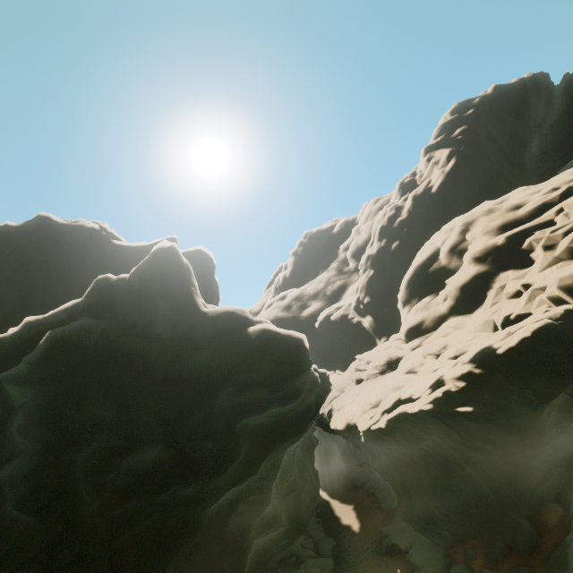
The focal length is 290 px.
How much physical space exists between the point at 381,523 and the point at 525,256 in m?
25.4

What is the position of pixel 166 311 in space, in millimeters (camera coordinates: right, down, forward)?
(-3892, 802, 9328)

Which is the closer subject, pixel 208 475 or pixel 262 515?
pixel 208 475

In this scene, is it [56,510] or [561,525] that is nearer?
[56,510]

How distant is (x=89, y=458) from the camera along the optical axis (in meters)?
7.24

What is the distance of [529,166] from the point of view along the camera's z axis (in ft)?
147

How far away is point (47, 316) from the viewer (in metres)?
10.4

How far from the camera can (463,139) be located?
146ft

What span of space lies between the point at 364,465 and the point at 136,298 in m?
41.2

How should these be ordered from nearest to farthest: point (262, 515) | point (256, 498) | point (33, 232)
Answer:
point (256, 498), point (262, 515), point (33, 232)

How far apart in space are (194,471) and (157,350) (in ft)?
11.7

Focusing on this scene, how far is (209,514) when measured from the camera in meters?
9.96

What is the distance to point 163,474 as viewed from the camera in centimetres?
711

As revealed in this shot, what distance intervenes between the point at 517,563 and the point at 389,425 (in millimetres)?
8743

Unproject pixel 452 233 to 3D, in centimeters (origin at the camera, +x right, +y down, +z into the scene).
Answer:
(1557, -499, 2686)

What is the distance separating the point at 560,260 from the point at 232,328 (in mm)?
19455

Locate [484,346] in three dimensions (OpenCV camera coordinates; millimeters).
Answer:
(8896, 2711, 12852)

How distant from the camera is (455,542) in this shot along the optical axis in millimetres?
18672

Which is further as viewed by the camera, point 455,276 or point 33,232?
point 33,232

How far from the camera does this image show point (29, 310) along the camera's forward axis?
109ft

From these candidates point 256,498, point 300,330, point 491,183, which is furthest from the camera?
point 300,330

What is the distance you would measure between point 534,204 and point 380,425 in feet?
62.9

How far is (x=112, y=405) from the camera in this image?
7902mm
